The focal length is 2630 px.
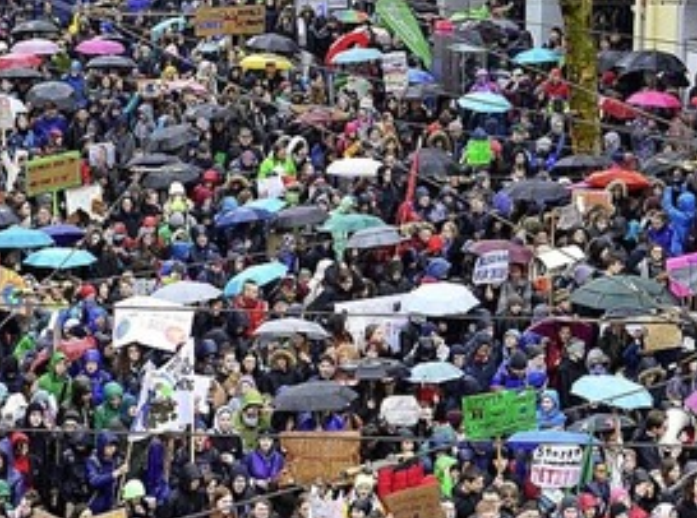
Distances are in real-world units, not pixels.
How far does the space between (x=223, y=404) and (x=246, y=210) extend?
6.09 m

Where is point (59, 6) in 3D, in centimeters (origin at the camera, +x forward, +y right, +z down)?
(4320, -473, -414)

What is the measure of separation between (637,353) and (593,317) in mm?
612

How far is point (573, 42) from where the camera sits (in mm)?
33329

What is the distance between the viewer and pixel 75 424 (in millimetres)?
21030

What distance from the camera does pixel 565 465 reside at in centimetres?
1981

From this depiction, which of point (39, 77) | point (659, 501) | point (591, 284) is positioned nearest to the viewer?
point (659, 501)

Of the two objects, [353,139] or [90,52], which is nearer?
[353,139]

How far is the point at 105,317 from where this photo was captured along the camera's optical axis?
23.0 m

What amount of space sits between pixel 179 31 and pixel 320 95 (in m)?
5.18

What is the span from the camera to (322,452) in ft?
64.4

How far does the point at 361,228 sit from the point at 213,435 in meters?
6.76

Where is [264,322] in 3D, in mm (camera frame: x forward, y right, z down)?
(23021, -736, 558)

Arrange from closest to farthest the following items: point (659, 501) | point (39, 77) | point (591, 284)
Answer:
point (659, 501) → point (591, 284) → point (39, 77)

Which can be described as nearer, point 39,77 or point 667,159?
point 667,159

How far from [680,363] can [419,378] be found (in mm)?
2645

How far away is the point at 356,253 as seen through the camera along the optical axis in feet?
84.4

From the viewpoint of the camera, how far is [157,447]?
20.6 meters

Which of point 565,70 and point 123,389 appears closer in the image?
point 123,389

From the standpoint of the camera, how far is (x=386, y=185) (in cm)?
2928

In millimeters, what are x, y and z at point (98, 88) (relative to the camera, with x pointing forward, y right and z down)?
(35530, -3373, -2306)

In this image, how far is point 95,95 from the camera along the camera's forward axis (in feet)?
114

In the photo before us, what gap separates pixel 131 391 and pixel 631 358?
14.5ft
